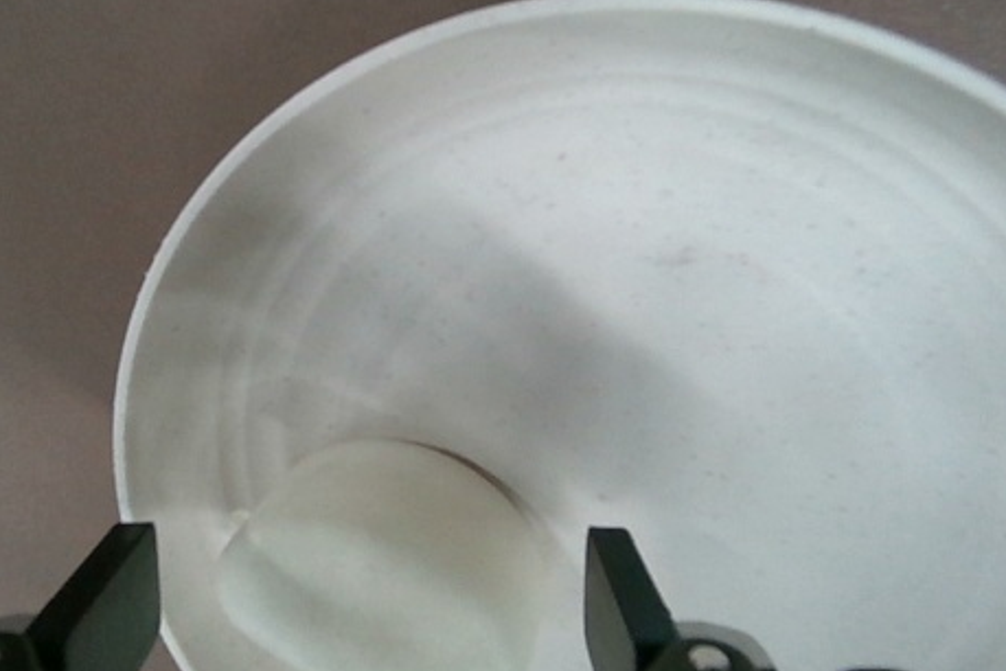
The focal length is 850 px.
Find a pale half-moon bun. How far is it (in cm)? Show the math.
Location: (384, 573)
Edge pixels: (268, 495), (528, 662)
Apparent span = √((528 - 268)² + (662 - 495)²) = 309 px
Physical span ≈ 6.1 cm
Depth = focal length × physical span / apparent span = 850 × 6.1 / 309 = 16.8 cm
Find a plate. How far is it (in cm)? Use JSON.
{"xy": [702, 277], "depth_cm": 15.5}
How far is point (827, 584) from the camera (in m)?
0.167
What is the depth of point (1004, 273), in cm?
13.9
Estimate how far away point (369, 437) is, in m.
0.182
